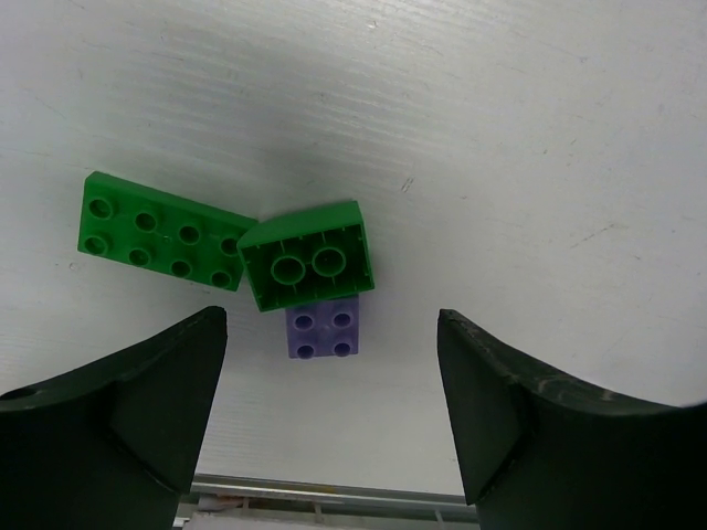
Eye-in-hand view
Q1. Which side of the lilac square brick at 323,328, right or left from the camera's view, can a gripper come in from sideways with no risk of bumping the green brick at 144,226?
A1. Right.

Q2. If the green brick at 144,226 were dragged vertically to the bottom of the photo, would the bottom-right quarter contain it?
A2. No.

